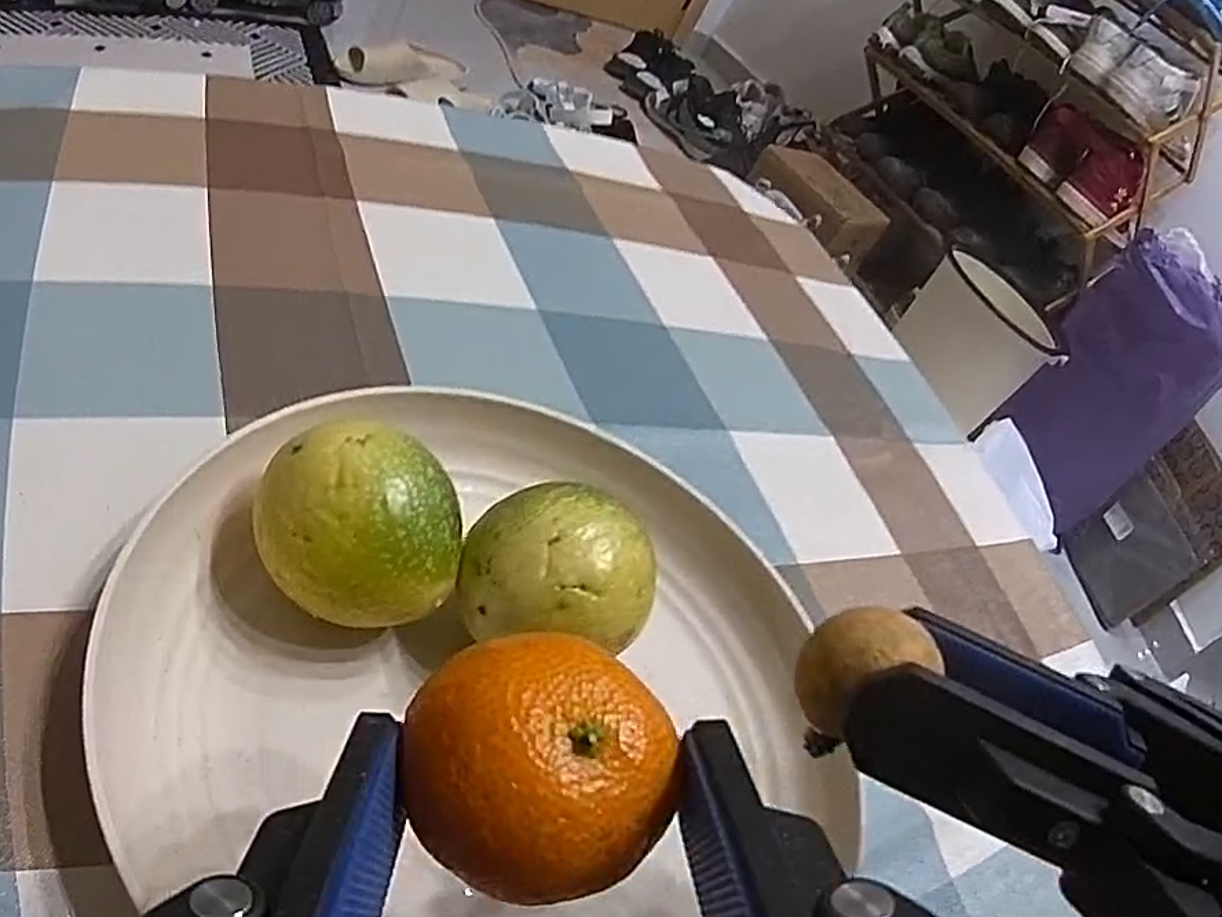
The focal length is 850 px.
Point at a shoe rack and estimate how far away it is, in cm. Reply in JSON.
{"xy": [1173, 150], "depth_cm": 113.9}
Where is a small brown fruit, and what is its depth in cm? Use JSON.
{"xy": [859, 642], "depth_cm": 13.4}
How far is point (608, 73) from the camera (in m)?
1.993
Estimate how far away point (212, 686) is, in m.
0.192
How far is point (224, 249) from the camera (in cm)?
29.9
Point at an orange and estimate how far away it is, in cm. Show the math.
Location: (538, 753)
Opposite edges: (428, 677), (643, 856)
Apparent span = sqrt((643 - 428)^2 + (856 - 677)^2) = 280 px
Real span: about 4.0 cm
Distance = focal length * real span / apparent span = 850 * 4.0 / 280 = 12.1 cm
